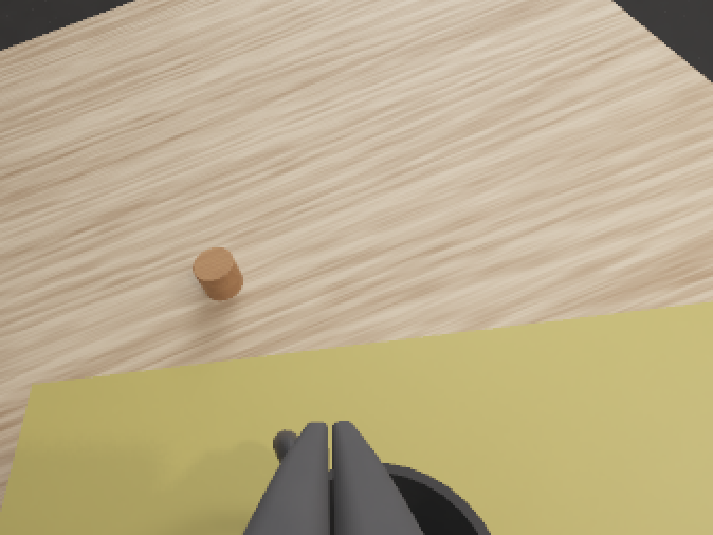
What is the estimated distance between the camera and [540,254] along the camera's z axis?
348mm

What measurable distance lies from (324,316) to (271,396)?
0.055 metres

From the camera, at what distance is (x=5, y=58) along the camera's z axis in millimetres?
556

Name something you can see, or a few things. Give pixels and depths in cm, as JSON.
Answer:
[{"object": "cylinder", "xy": [218, 273], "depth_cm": 34.4}]

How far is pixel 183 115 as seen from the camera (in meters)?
0.468

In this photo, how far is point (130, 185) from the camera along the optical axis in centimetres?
43.1

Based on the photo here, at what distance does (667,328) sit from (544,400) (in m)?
0.072

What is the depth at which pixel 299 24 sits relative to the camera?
1.693 feet

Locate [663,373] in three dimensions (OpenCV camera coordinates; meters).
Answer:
(0.144, 0.050, 0.295)

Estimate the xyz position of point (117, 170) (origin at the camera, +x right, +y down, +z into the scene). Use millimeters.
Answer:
(-172, -69, 442)

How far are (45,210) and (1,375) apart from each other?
13.1cm

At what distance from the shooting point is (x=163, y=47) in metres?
0.526

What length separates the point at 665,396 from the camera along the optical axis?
0.944 feet

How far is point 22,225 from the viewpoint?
16.62 inches
